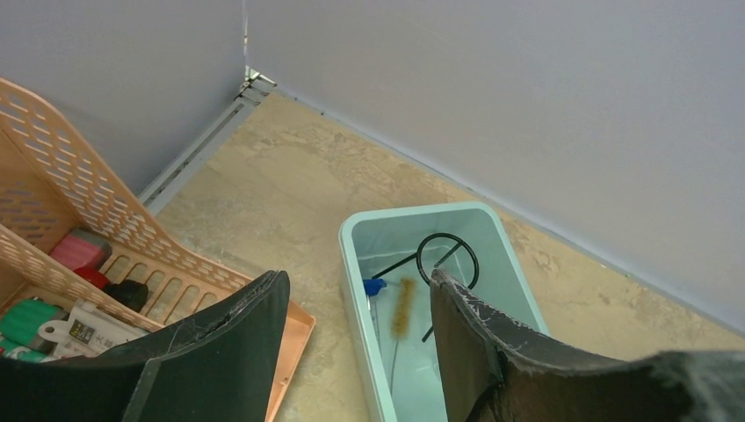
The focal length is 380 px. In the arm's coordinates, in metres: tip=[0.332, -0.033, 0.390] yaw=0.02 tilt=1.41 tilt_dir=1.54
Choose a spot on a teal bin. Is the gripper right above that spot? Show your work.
Teal bin: pixel (381, 235)
Going straight down, the gripper lands at: (283, 397)
Error right in the picture ~ 0.092 m
Error up in the picture ~ 0.178 m
Picture right, in the arm's axes = (cos(yaw), sin(yaw)) = (cos(0.02), sin(0.02)) = (1.000, 0.020)
Picture up, in the arm's axes = (-sin(yaw), cos(yaw)) = (-0.020, 1.000)
Move = error right * picture right + error up * picture up = 0.092 * (1.000, 0.020) + 0.178 * (-0.020, 1.000) = (0.088, 0.180) m
New position = tip + move = (0.332, -0.033) + (0.088, 0.180) = (0.420, 0.147) m
Distance to move = sqrt(0.088**2 + 0.180**2) = 0.200 m
Lined up (within 0.02 m)? 0.200 >= 0.02, so no
